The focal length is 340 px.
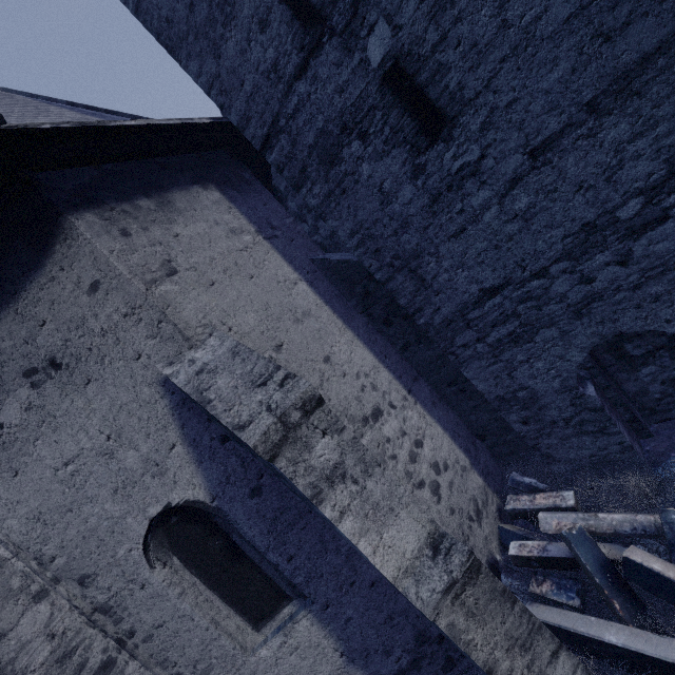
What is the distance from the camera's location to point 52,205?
3.30 meters

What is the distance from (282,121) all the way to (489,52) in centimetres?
235

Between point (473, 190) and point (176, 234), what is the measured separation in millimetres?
3428

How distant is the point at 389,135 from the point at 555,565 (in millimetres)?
5273

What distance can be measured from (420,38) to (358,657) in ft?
21.7

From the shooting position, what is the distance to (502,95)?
125 inches

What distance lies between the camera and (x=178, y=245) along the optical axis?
3.96m

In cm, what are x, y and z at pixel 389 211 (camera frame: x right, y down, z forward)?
(65, -156, 418)

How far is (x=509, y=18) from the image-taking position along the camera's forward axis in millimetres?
2914

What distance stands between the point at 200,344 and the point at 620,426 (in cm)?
534

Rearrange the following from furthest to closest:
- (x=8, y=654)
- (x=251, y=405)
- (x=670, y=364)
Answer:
(x=670, y=364) → (x=8, y=654) → (x=251, y=405)

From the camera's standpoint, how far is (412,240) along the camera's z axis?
4238 mm

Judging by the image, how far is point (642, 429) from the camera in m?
4.74

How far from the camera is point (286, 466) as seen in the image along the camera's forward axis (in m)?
2.71

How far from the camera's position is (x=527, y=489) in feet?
16.6

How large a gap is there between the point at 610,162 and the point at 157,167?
16.4 feet

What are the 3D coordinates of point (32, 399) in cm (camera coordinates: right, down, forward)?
(-312, 63, 345)

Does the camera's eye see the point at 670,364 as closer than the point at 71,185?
No

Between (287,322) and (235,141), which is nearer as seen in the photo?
(287,322)

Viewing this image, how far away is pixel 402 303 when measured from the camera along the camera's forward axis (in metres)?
4.74

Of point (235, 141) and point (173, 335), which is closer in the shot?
point (173, 335)

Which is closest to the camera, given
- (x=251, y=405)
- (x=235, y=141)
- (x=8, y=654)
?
(x=251, y=405)

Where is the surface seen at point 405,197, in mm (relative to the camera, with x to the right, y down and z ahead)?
(809, -1663, 4016)
